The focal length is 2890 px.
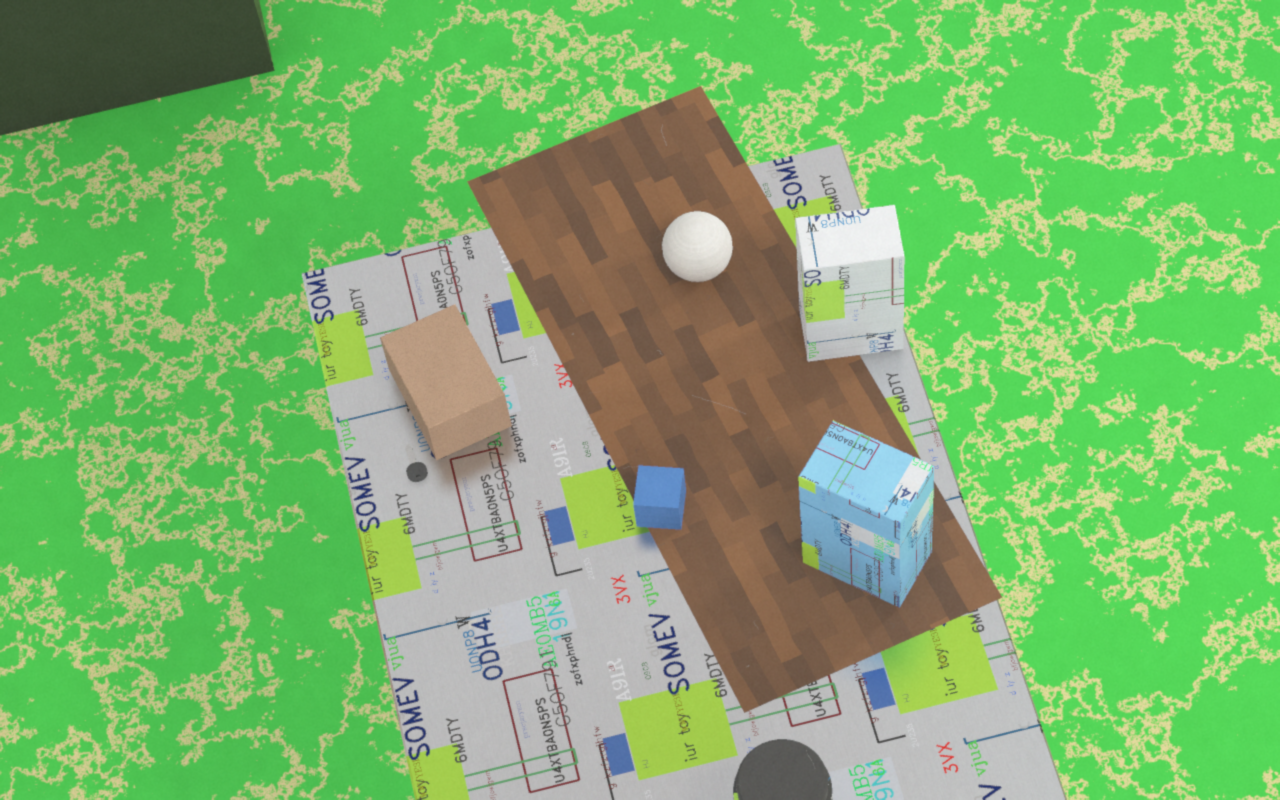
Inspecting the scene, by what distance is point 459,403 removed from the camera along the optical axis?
2.647 meters

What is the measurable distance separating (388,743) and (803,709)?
1.007 m

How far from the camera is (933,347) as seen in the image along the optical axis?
11.975 feet

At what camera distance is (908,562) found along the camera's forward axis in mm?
2529

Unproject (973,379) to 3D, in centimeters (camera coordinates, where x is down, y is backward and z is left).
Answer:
(-2.6, -362.2, -41.9)

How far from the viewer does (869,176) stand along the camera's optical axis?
3.792 m

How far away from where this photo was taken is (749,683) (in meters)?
2.546

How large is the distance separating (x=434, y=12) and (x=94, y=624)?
3.293ft

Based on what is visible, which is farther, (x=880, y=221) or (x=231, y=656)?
(x=231, y=656)

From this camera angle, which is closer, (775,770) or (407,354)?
(775,770)

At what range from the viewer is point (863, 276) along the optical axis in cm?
259.7

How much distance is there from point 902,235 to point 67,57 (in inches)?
44.42

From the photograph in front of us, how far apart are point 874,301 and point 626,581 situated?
34.1cm

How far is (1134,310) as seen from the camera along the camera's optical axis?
3.656 m

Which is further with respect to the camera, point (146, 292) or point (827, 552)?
point (146, 292)

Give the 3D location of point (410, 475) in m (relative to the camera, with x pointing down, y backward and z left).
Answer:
(0.070, -2.677, 0.213)

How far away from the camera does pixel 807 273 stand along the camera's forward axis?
8.473ft
